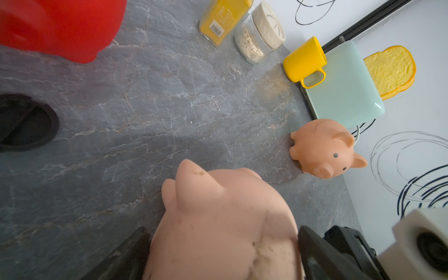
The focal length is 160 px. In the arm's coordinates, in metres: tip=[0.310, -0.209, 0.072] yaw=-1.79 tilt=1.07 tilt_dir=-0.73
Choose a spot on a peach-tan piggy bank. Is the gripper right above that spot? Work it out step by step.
Peach-tan piggy bank: at (325, 155)
Going straight down, the gripper lands at: (222, 230)
Error right in the image ≈ 0.246 m
Error up in the image ≈ 0.099 m
Image right, in the arm's axes = (cos(yaw), sin(yaw)) = (cos(-1.79), sin(-1.79)) = (-0.217, -0.976)
Image up, in the arm's axes = (-sin(yaw), cos(yaw)) = (0.976, -0.217)
Move = error right * image right + error up * image up = 0.246 * (-0.217, -0.976) + 0.099 * (0.976, -0.217) = (0.043, -0.262) m
Target = tip + move = (0.310, -0.209) + (0.043, -0.262) = (0.353, -0.471) m
Distance to move = sqrt(0.043^2 + (-0.262)^2) = 0.266 m
Lined up (within 0.02 m)? 0.266 >= 0.02, so no
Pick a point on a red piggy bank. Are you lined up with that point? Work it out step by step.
Red piggy bank: at (66, 28)
Going straight down, the gripper lands at: (222, 230)
Error right in the image ≈ -0.099 m
Error up in the image ≈ 0.098 m
Image right, in the arm's axes = (cos(yaw), sin(yaw)) = (cos(-1.79), sin(-1.79)) = (-0.217, -0.976)
Image up, in the arm's axes = (-sin(yaw), cos(yaw)) = (0.976, -0.217)
Move = error right * image right + error up * image up = -0.099 * (-0.217, -0.976) + 0.098 * (0.976, -0.217) = (0.117, 0.075) m
Target = tip + move = (0.310, -0.209) + (0.117, 0.075) = (0.427, -0.134) m
Distance to move = sqrt(0.117^2 + 0.075^2) = 0.139 m
Lined up (within 0.02 m)? 0.139 >= 0.02, so no
